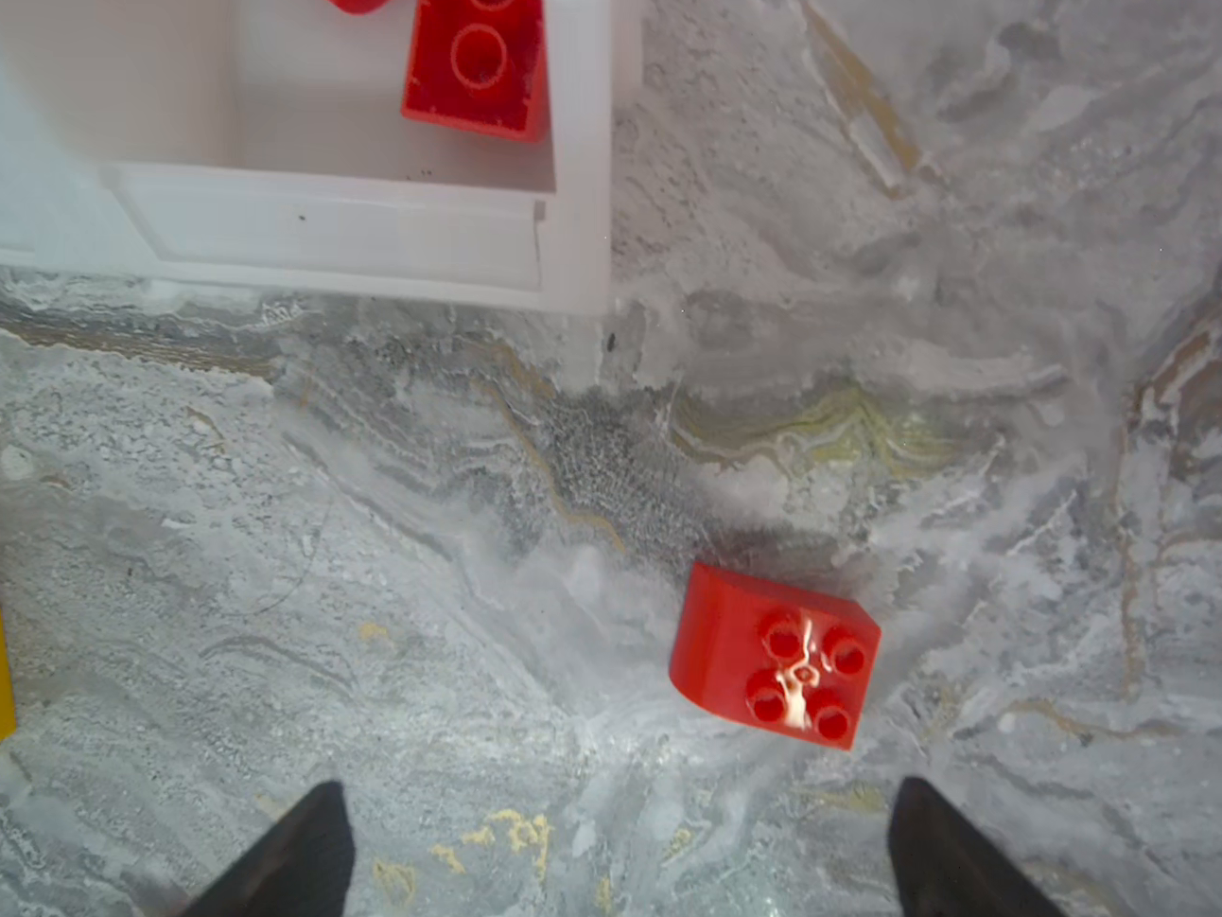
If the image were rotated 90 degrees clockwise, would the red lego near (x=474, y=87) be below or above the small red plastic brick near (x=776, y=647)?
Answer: above
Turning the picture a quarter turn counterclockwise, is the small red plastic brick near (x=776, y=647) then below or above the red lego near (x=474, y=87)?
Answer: above
